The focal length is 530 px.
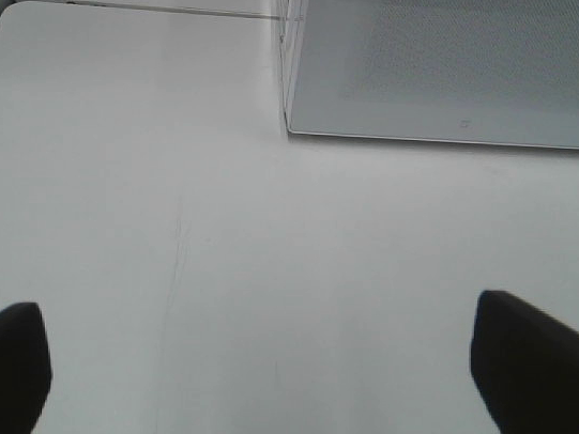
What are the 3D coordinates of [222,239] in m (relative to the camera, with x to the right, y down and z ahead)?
(-0.056, 0.019, 0.437)

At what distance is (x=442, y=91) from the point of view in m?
0.479

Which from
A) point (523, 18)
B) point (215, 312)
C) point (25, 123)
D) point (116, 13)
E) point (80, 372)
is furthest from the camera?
point (116, 13)

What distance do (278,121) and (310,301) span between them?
0.217 m

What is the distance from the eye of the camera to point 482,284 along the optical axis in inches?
16.89

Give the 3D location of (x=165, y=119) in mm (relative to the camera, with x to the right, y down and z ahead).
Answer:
(-127, -100, 532)

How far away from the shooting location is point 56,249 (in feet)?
1.360

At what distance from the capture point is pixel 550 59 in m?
0.456

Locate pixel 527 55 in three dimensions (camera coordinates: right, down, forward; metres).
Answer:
(0.199, -0.136, 0.453)

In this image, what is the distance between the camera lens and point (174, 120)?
1.749 feet

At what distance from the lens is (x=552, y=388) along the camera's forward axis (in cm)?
9.7

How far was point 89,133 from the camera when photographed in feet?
1.671

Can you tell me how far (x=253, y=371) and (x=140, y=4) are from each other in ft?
1.713

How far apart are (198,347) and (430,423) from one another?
162 mm

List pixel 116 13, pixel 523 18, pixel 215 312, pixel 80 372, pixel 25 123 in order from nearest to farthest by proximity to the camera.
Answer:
pixel 80 372 < pixel 215 312 < pixel 523 18 < pixel 25 123 < pixel 116 13

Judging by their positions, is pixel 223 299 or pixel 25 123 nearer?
pixel 223 299

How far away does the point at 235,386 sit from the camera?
0.356m

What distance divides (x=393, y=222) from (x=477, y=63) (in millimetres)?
153

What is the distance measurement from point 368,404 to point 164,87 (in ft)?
1.272

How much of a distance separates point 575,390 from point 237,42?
60.8cm

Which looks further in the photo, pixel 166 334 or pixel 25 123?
pixel 25 123

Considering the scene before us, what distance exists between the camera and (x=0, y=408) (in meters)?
0.099

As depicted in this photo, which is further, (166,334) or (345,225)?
(345,225)
